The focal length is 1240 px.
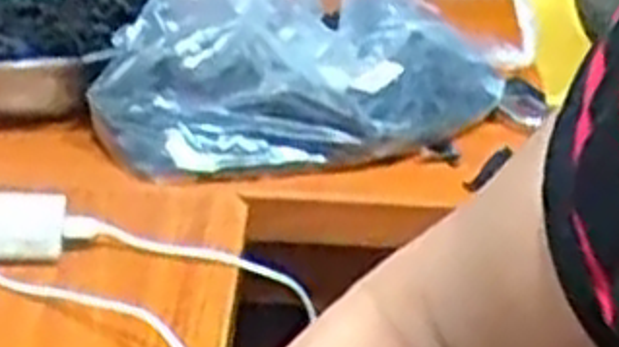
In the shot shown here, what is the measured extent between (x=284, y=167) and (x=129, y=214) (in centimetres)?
9.8

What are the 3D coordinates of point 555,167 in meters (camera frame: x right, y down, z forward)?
(0.060, -0.001, 0.299)

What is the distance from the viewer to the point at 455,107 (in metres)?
0.83

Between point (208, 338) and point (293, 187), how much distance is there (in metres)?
0.16

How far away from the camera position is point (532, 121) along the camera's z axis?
33.26 inches

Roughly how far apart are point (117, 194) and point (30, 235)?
9.8 centimetres

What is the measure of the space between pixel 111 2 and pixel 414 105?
0.22 m

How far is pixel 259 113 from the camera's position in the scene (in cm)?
75.2

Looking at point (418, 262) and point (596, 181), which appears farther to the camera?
point (418, 262)

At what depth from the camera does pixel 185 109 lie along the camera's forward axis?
2.478 feet

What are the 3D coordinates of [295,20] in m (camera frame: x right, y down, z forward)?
(-0.008, -0.092, 0.753)

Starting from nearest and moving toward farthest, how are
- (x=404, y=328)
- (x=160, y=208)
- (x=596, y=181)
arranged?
(x=596, y=181) → (x=404, y=328) → (x=160, y=208)

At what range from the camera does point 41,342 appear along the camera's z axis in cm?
59.7

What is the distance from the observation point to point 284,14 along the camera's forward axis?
2.440ft

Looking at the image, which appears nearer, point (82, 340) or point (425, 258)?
point (425, 258)

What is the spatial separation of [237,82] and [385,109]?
0.10 meters

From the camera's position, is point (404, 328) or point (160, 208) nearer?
point (404, 328)

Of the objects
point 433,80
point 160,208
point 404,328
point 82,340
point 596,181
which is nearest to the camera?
point 596,181

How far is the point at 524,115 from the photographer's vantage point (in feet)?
2.76

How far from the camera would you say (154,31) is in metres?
0.80

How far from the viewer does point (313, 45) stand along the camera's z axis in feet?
2.51

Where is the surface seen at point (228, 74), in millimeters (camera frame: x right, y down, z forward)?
(-49, -59, 749)

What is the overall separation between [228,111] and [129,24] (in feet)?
0.34
